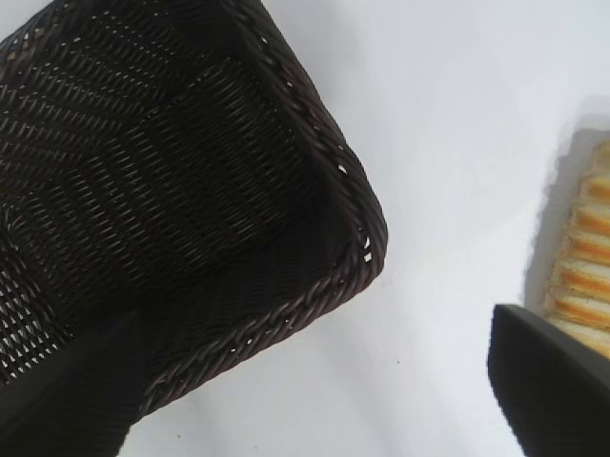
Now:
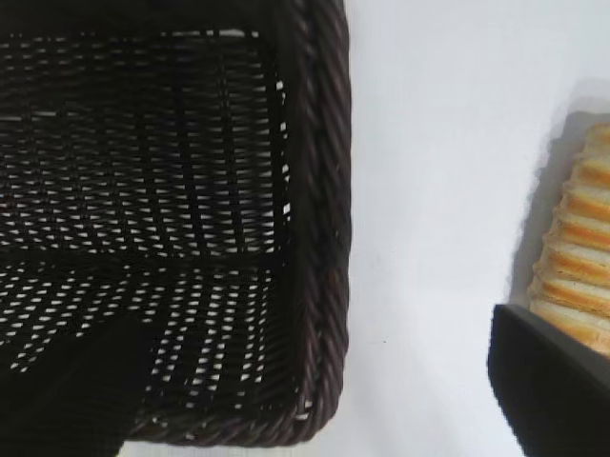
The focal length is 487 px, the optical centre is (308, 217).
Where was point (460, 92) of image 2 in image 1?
[467, 113]
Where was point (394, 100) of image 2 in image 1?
[401, 121]
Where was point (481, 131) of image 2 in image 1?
[489, 150]
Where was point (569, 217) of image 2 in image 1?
[579, 234]
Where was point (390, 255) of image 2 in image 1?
[401, 274]
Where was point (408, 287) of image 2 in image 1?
[420, 306]
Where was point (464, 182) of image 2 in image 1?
[473, 200]
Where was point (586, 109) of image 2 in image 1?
[593, 126]
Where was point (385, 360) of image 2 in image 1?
[399, 380]
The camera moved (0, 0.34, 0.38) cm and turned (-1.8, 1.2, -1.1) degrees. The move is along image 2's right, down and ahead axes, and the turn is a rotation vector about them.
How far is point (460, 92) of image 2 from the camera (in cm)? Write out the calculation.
Match in image 1: (467, 113)
Lens distortion: small
Without the rotation = (467, 113) rotated by (1.8, -1.2, 1.1) degrees = (459, 101)
Shift in y = 101 - 92 = 9 px, too small to triangulate
Depth by eye ~ 28.3 cm
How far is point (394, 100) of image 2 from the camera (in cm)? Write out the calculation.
Match in image 1: (401, 121)
Lens distortion: small
Without the rotation = (401, 121) rotated by (1.8, -1.2, 1.1) degrees = (393, 107)
Shift in y = 107 - 100 = 7 px, too small to triangulate
Depth by eye ~ 28.9 cm
